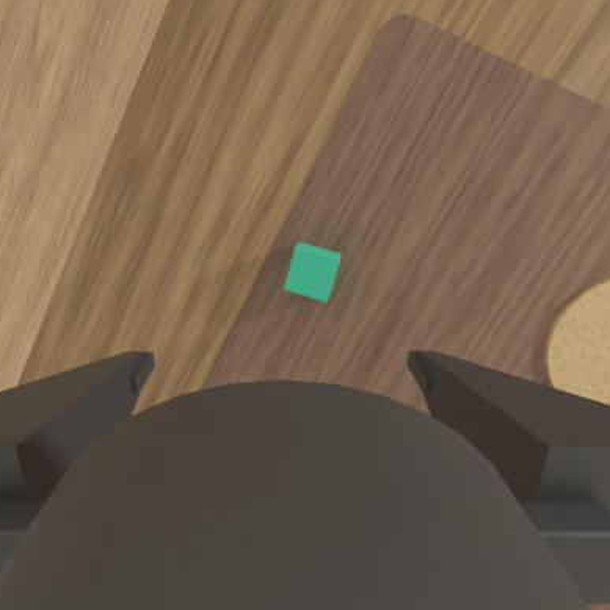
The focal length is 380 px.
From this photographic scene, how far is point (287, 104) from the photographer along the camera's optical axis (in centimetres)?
23.2

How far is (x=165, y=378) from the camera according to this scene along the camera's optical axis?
28.8cm

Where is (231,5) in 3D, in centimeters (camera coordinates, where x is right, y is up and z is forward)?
(-4.5, 18.2, 22.0)

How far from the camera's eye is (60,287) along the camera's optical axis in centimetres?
27.8

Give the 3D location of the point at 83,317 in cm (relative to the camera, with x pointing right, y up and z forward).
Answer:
(-17.0, -0.9, 28.2)

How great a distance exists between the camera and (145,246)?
26.4 centimetres

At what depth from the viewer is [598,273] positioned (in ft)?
0.785

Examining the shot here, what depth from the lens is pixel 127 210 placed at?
0.258m

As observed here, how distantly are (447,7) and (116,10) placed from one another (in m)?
1.045

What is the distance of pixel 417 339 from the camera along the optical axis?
0.853 ft

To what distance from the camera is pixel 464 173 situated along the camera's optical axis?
23.2cm

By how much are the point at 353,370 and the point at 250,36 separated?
22.4 centimetres
